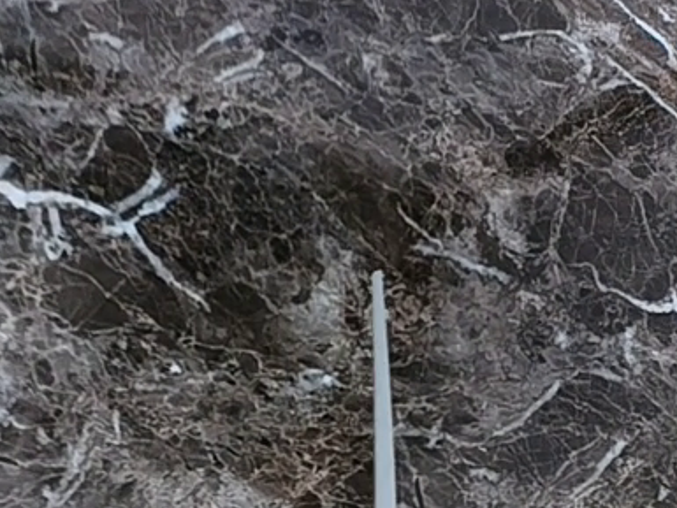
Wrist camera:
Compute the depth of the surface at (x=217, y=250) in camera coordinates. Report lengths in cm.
23.3 cm.

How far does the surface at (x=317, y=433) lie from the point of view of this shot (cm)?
23.3 cm.

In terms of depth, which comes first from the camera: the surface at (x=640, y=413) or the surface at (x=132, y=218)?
The surface at (x=132, y=218).

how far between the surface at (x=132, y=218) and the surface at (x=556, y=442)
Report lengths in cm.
21.1 cm.

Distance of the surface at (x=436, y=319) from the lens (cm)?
25.2 cm.

